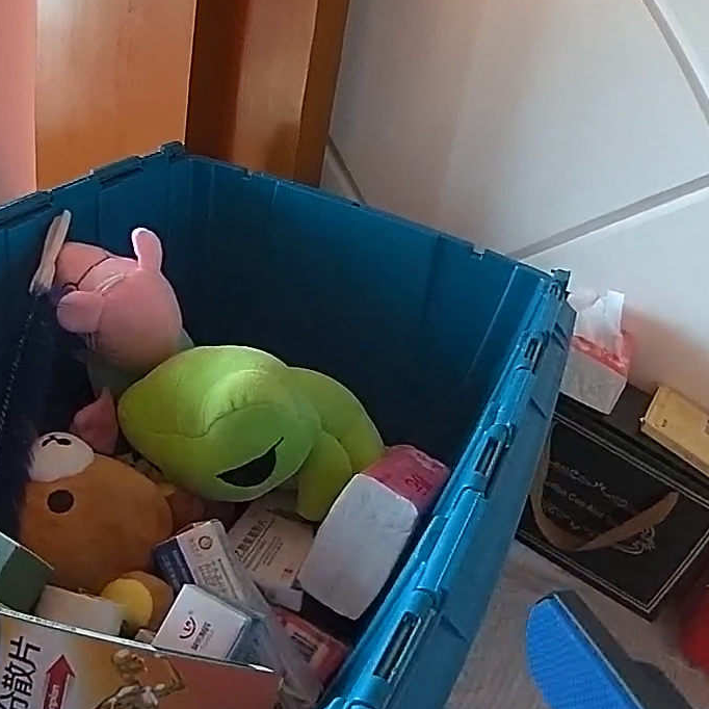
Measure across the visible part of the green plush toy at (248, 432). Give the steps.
Physical size ~ 9.7 cm
Edges: (222, 501), (276, 359)
Size in the image = sqrt((276 - 222)**2 + (501 - 359)**2) = 152 px
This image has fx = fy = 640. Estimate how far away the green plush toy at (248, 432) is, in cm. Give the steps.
Distance = focal length * physical size / size in the image = 640 * 9.7 / 152 = 40.8 cm
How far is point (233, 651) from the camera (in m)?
0.28
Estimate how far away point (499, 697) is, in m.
0.51
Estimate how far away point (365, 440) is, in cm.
48.3
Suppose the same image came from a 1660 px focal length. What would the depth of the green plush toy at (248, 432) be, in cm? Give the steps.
Distance = focal length * physical size / size in the image = 1660 * 9.7 / 152 = 105.9 cm
